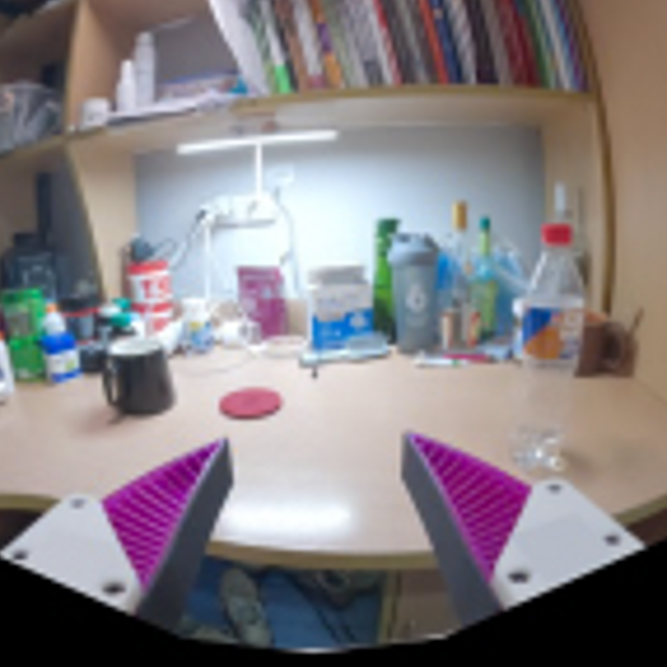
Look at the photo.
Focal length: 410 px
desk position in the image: (x=305, y=454)
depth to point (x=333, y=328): 0.817 m
